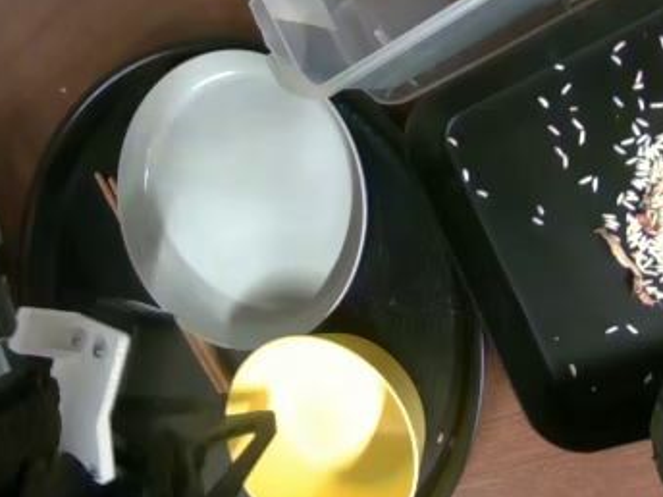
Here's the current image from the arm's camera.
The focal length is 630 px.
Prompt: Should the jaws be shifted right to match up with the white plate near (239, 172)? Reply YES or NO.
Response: NO

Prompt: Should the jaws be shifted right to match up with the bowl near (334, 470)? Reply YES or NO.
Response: NO

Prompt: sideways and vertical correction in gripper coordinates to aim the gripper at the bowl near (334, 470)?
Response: left 1.3 cm, down 25.7 cm

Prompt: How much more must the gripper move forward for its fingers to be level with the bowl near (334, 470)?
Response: 20.0 cm

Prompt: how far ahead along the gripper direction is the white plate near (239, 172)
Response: 30.3 cm

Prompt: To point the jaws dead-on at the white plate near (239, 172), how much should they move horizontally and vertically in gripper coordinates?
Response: left 7.7 cm, down 10.2 cm

